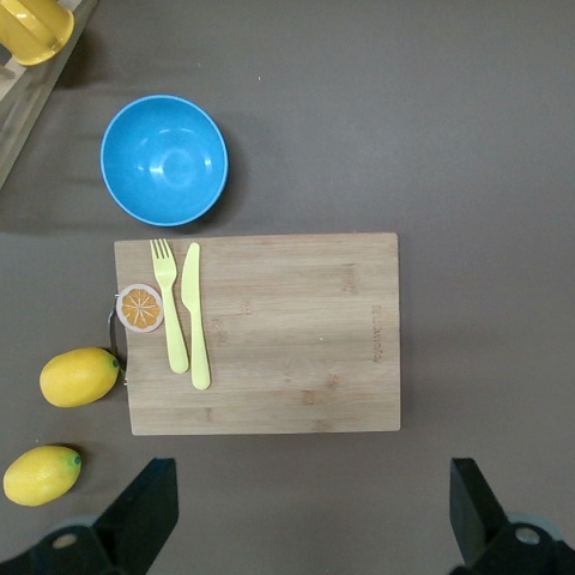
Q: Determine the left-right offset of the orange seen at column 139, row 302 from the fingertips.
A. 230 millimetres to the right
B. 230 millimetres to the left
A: B
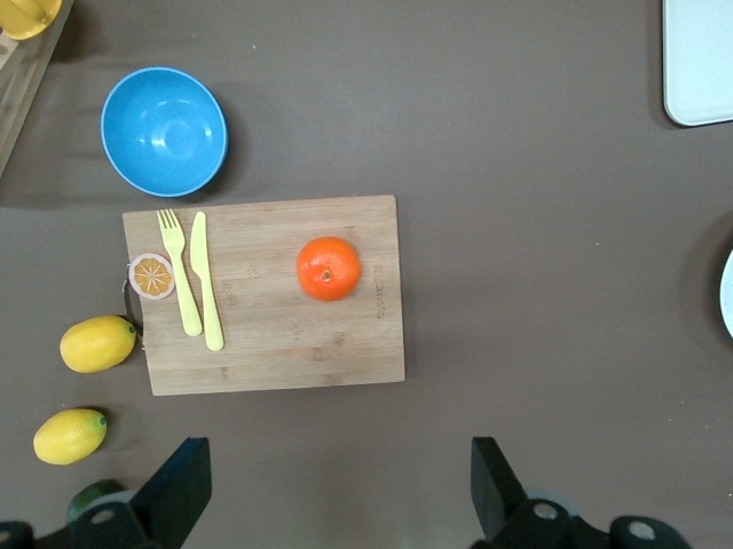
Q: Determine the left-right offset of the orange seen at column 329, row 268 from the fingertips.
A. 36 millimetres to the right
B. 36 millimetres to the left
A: B
